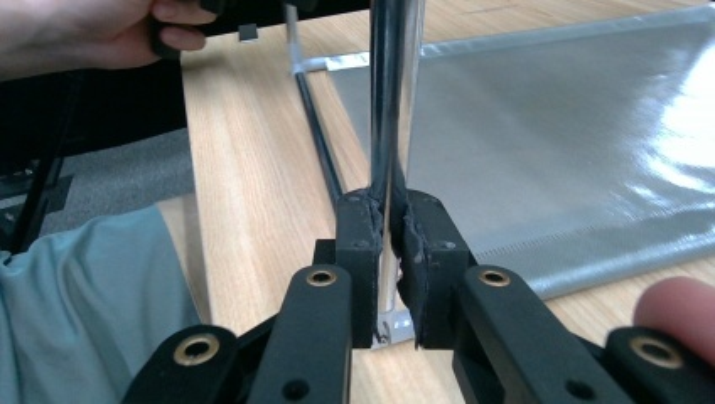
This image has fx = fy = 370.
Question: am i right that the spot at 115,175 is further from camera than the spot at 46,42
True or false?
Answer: true

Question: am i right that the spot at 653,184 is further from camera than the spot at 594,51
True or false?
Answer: false

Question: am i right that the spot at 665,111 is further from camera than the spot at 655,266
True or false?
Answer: true

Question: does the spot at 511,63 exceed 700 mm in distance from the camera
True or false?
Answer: false

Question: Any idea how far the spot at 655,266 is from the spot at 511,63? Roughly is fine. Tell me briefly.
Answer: The 3D distance between the spot at 655,266 and the spot at 511,63 comes to 227 mm.

